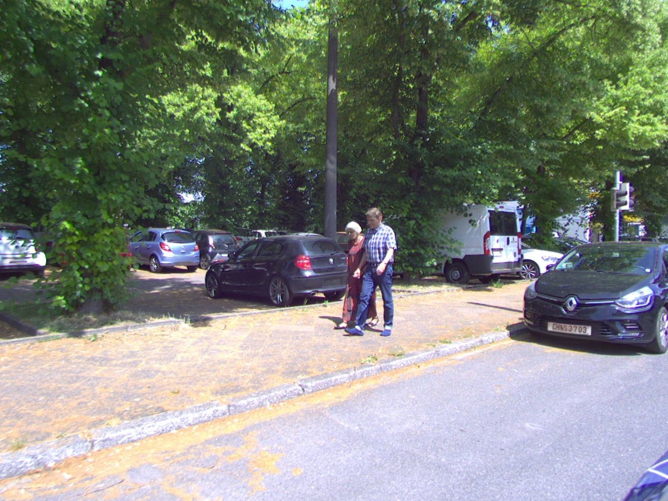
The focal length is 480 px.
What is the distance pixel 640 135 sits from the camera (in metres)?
16.1

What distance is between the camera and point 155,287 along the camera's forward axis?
40.6 feet

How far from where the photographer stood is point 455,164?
12.9 metres

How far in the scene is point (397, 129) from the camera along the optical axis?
15.2 m

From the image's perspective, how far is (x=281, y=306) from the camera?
371 inches

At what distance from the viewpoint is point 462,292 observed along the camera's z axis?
39.5ft

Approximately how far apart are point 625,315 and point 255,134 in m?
14.5

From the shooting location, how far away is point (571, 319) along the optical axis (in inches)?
282

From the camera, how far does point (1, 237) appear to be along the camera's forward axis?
12.6 meters

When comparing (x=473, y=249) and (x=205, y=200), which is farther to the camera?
(x=205, y=200)

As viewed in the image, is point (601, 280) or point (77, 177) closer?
point (77, 177)

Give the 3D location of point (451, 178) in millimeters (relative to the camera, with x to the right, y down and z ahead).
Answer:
(2835, -1715, 12255)

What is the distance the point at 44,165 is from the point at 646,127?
16383mm

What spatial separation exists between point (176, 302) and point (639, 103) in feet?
47.1

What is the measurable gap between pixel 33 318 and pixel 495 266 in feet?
36.6

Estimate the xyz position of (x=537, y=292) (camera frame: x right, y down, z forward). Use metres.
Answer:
(2.96, 0.58, 7.55)

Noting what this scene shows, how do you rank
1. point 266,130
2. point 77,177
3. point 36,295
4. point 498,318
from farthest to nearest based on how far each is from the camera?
point 266,130 > point 498,318 > point 36,295 > point 77,177

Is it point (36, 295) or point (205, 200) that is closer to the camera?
point (36, 295)

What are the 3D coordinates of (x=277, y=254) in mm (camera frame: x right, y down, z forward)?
(-1177, 78, 9882)

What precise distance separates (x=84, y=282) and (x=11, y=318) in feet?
4.59

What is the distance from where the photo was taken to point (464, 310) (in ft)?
30.8

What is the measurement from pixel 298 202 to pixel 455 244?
38608 millimetres

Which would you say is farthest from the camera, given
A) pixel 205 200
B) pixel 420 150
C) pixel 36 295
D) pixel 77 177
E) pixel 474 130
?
pixel 205 200
